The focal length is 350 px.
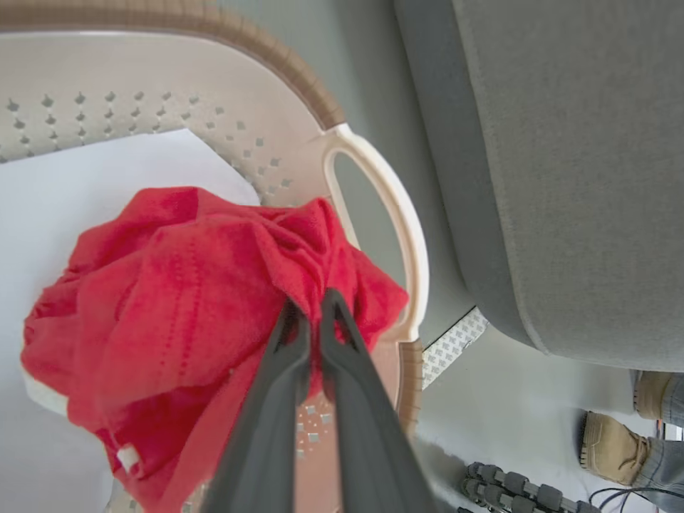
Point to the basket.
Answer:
(379, 179)

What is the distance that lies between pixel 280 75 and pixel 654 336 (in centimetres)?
34.7

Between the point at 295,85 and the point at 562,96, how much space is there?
0.221 m

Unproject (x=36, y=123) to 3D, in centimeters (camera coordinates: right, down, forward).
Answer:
(-13.8, -6.1, 14.4)

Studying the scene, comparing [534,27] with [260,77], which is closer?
[260,77]

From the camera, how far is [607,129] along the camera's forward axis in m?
0.260

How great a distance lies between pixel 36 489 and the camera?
0.156m

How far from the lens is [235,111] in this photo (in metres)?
0.171

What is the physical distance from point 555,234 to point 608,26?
149 mm

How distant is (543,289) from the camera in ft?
1.092

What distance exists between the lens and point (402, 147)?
39.5 centimetres

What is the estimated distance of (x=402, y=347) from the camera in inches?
6.96

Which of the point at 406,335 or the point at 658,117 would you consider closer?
the point at 406,335

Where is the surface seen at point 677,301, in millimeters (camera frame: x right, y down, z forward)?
(251, 34, 273)

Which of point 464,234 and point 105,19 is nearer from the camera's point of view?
point 105,19

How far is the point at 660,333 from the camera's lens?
0.292 m

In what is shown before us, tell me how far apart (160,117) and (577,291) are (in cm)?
34.3

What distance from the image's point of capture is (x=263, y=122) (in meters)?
0.171
